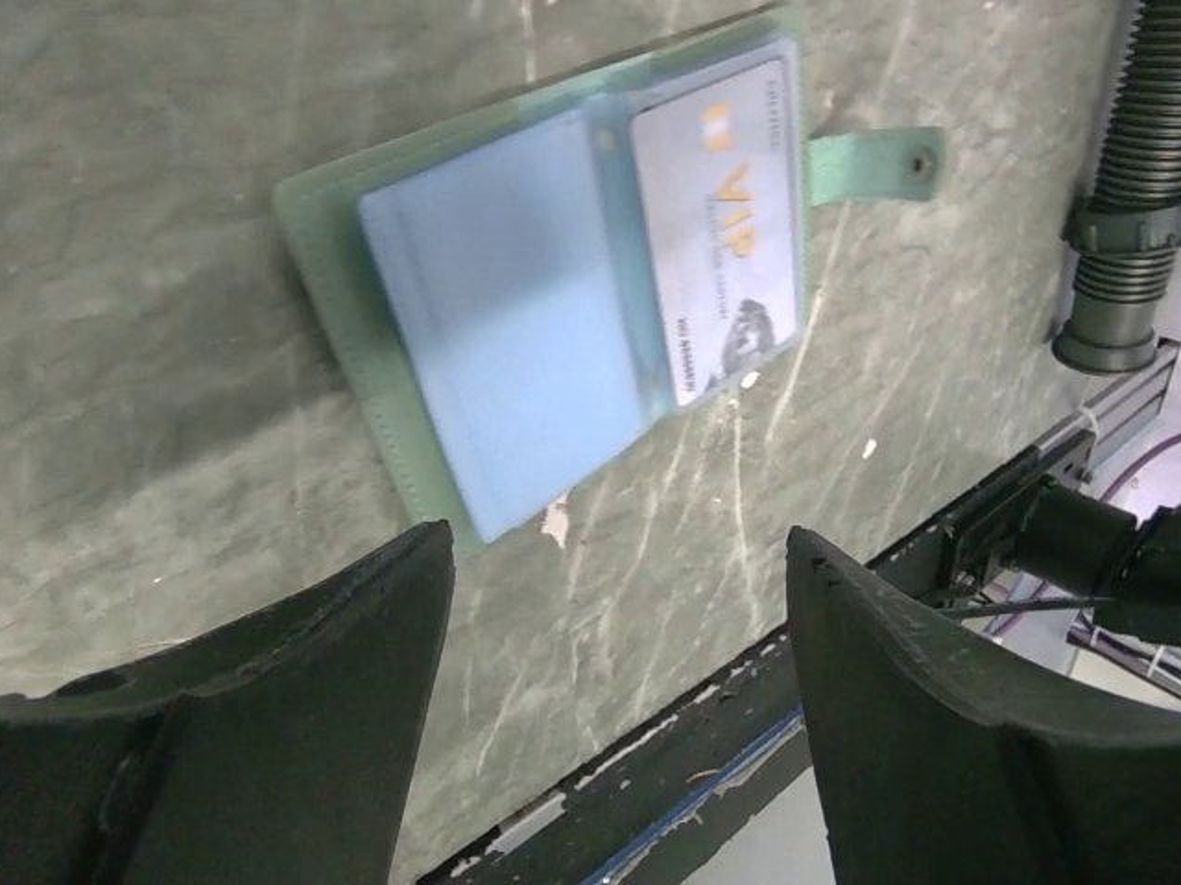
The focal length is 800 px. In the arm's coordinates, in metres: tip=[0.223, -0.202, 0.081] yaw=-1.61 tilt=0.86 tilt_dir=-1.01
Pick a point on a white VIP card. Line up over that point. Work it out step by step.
White VIP card: pixel (713, 139)
Spot straight below the gripper: (447, 440)
Error right in the picture: about 0.082 m
Error up in the picture: about 0.064 m
Picture right, in the arm's axes = (cos(yaw), sin(yaw)) = (cos(-1.61), sin(-1.61)) = (-0.039, -0.999)
Picture up, in the arm's axes = (-sin(yaw), cos(yaw)) = (0.999, -0.039)
Move = error right * picture right + error up * picture up = 0.082 * (-0.039, -0.999) + 0.064 * (0.999, -0.039) = (0.061, -0.084) m
New position = tip + move = (0.223, -0.202) + (0.061, -0.084) = (0.284, -0.286) m
Length of the move = sqrt(0.061^2 + (-0.084)^2) = 0.104 m
Lined up before the move (within 0.02 m)? 0.104 >= 0.02, so no
